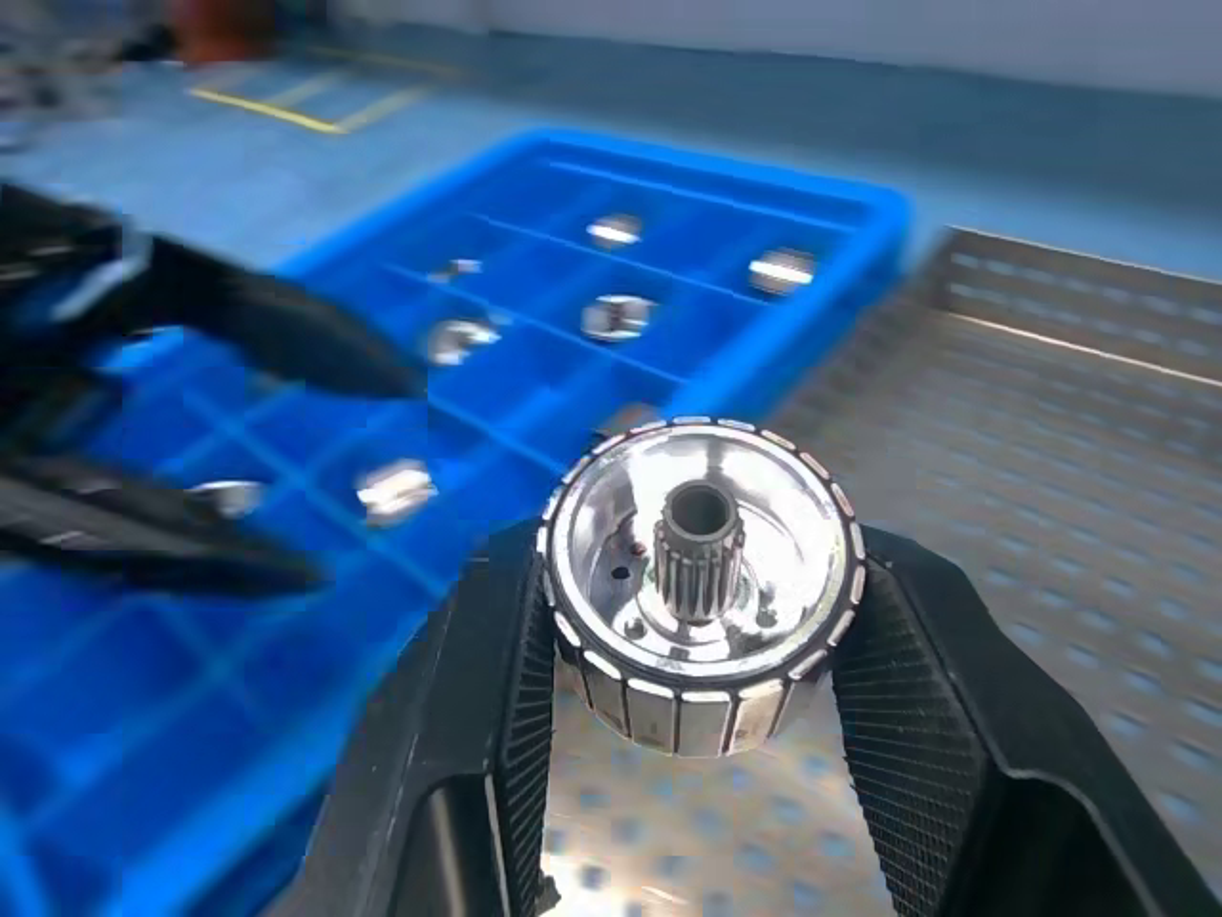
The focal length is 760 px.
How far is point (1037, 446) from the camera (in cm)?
29.9
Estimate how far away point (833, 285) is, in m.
0.293
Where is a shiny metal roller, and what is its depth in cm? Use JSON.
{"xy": [697, 575], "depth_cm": 7.9}
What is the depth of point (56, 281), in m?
0.168
